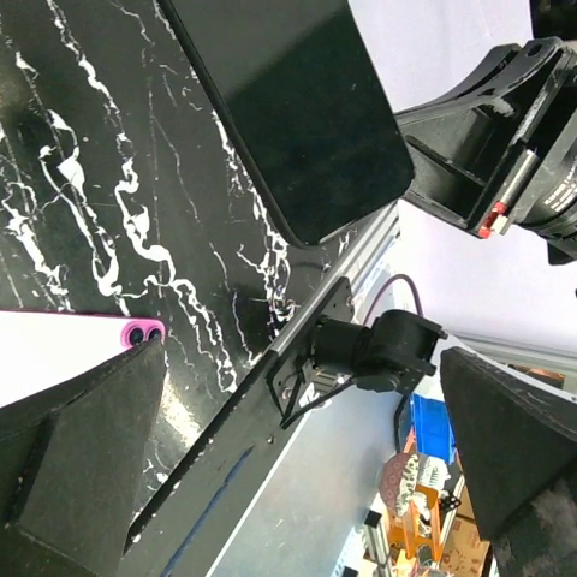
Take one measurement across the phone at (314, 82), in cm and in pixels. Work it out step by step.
Real size ≈ 7.1 cm
Edge pixels: (226, 129), (368, 55)
Size in pixels = √((368 - 226)² + (129 - 55)²) = 160 px
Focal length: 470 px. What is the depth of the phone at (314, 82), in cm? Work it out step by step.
Depth = focal length · real size / size in pixels = 470 · 7.1 / 160 = 20.9 cm
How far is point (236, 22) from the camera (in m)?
0.19
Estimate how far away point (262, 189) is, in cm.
21.0
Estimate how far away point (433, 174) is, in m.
0.24
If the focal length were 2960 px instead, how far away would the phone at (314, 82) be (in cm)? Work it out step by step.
Depth = focal length · real size / size in pixels = 2960 · 7.1 / 160 = 131.3 cm
